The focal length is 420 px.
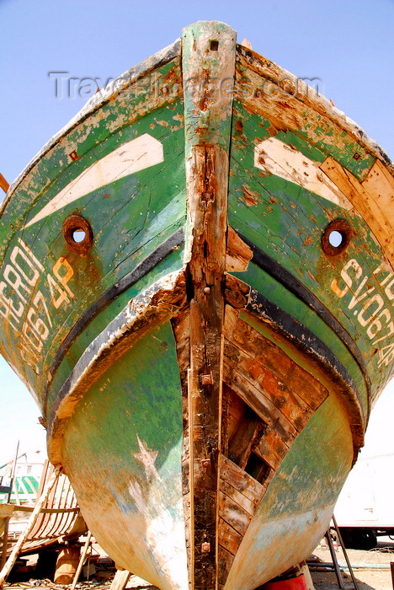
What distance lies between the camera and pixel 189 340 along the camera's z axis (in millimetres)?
2305

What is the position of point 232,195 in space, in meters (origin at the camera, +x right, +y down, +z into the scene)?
(0.20, -0.55, 2.32)

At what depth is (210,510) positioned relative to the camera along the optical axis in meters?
2.33

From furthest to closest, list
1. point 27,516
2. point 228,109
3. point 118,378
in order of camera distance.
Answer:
point 27,516
point 118,378
point 228,109

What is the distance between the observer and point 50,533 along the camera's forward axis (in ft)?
20.9

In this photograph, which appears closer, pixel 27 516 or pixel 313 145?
pixel 313 145

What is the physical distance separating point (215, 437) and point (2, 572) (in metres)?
4.09

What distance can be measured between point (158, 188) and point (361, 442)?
2.53 m

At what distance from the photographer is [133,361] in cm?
252

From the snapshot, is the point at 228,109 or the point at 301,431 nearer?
the point at 228,109

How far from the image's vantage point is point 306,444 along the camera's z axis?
9.11ft

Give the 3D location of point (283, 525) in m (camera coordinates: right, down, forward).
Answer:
(0.58, 1.54, 2.82)

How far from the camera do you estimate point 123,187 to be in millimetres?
2443

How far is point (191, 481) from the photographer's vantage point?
7.66ft

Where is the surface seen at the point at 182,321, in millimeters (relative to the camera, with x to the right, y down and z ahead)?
(-81, 145, 2305)

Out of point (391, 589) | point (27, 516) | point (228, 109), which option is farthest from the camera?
point (27, 516)

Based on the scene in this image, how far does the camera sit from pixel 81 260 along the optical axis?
8.48 feet

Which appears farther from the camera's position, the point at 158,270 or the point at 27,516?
the point at 27,516

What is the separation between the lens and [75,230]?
2.60 metres

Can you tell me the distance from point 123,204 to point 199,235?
1.89 ft

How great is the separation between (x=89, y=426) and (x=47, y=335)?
674 millimetres

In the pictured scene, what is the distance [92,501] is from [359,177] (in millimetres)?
2887

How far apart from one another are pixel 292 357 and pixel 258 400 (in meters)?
0.33
